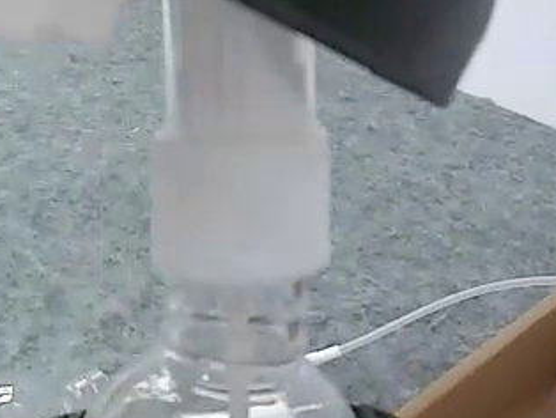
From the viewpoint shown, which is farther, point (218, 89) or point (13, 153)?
point (13, 153)

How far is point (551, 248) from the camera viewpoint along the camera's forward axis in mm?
365

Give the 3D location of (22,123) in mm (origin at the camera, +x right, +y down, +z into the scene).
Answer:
(-123, -41, 384)

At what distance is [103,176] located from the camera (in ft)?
1.180

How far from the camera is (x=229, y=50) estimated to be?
0.091m

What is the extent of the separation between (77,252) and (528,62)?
0.906 feet

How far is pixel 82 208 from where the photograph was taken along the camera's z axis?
34.2cm

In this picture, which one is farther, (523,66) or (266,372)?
(523,66)

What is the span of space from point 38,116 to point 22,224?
79 mm

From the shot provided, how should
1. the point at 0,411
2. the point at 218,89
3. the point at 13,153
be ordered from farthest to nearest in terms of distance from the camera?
1. the point at 13,153
2. the point at 0,411
3. the point at 218,89

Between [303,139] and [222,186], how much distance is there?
0.037 ft

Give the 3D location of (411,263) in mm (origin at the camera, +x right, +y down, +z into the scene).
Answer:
(59, 24, 354)

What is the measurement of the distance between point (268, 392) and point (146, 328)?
19.5 centimetres

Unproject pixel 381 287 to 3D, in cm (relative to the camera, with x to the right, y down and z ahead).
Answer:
(4.5, 3.4, 34.3)

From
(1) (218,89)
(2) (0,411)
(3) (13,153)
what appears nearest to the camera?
(1) (218,89)

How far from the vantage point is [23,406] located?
0.266m

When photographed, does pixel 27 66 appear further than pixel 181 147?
Yes

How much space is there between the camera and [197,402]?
10.7 cm

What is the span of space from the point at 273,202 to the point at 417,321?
0.792 feet

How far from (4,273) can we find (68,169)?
6.8cm

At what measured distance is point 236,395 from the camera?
0.347 feet

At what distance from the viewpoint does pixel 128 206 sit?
0.346 meters

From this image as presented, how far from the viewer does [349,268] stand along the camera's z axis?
352 millimetres
